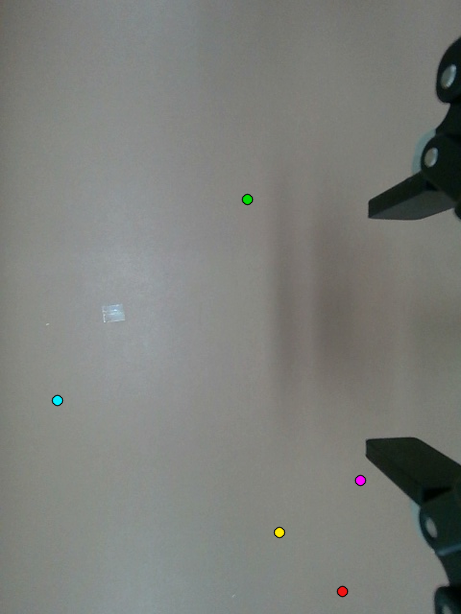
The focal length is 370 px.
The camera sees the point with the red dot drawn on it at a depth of 59.3 cm.
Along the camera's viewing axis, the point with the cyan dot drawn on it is 52.7 cm out.
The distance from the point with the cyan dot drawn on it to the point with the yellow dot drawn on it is 39.5 cm.
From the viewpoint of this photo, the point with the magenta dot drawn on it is 59.0 cm away.
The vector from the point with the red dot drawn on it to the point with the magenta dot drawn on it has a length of 18.3 cm.
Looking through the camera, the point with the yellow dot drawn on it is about 57.6 cm away.
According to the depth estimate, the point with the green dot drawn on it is 55.2 cm from the camera.
